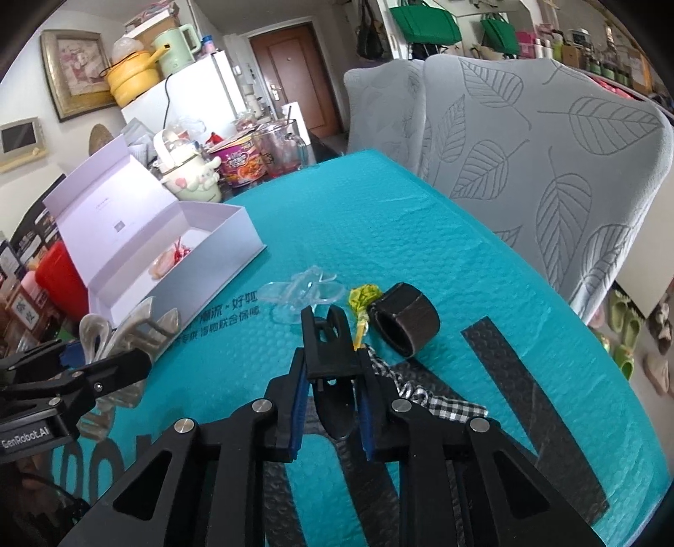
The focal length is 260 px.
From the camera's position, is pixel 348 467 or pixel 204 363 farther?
pixel 204 363

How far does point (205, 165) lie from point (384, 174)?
322mm

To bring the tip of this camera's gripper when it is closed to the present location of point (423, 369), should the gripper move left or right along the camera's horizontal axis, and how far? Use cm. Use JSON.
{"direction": "right", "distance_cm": 5.8}

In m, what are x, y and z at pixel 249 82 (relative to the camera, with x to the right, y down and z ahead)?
(-1.072, -2.664, 2.474)

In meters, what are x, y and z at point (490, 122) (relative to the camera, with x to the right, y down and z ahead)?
(0.244, -0.252, 0.281)

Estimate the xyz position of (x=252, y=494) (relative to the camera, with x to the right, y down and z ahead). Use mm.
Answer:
(-18, 48, 44)

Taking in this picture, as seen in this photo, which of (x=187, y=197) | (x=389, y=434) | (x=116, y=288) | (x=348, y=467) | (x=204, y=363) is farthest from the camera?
(x=187, y=197)

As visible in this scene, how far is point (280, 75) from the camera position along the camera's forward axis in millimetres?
2724

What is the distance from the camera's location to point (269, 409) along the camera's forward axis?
0.074 m

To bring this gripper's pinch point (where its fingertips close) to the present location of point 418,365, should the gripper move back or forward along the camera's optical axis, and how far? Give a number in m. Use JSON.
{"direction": "forward", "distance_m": 0.026}

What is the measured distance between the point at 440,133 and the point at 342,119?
3.646 metres

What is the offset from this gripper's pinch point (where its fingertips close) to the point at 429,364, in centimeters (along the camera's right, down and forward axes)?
(6.2, 1.3, 2.4)

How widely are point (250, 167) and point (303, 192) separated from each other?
230 millimetres

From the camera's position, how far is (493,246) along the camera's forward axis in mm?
192

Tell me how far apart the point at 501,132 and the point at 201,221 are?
483 millimetres

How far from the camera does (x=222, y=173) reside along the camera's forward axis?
0.500 meters

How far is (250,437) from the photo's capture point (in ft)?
0.204

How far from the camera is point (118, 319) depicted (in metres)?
0.285

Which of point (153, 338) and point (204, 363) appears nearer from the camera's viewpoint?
point (153, 338)

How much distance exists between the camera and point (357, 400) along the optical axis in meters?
0.092

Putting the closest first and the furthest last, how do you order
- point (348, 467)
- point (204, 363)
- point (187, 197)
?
point (348, 467) < point (204, 363) < point (187, 197)

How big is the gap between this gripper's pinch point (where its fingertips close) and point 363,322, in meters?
0.036

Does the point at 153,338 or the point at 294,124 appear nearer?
the point at 153,338

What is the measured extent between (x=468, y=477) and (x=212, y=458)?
7.8 cm

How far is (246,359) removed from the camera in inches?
7.57

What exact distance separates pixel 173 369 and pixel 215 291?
0.094m

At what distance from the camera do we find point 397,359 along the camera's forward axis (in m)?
0.162
